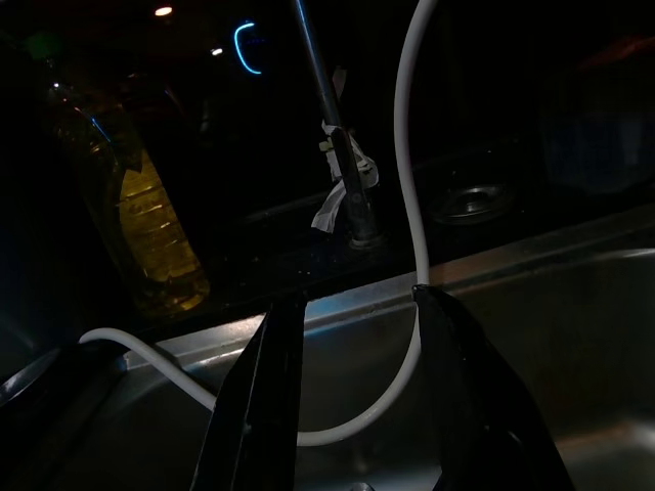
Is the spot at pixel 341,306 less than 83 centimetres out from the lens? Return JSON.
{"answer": true}

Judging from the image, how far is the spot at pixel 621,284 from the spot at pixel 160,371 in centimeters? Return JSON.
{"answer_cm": 38.9}

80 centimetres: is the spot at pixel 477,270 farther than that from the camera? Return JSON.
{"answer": false}

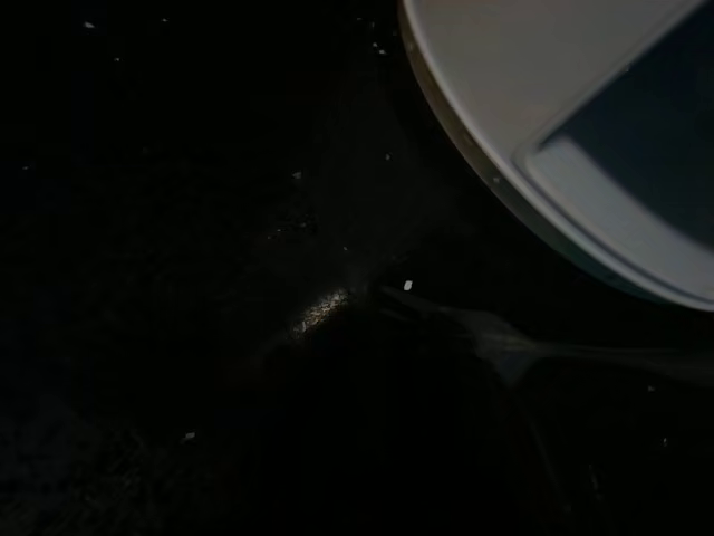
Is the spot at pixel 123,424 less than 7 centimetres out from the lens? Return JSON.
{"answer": false}

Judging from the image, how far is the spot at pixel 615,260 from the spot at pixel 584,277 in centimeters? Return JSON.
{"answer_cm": 1.3}

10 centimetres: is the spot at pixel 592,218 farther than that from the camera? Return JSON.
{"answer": true}

